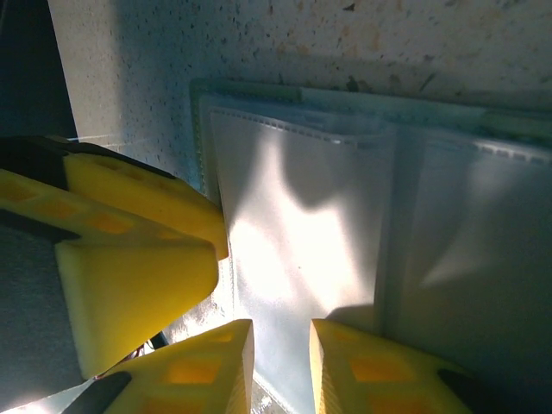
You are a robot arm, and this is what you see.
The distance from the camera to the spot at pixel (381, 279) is 7.4 cm.
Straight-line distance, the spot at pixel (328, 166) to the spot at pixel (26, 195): 7.6 cm.
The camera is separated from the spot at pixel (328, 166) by 7.5 cm.
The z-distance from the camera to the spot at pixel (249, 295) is 12.5 cm.
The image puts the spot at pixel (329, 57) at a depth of 7.7 cm.
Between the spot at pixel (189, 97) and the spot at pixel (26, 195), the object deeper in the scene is the spot at pixel (189, 97).
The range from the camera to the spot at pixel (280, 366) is 12.2 cm.
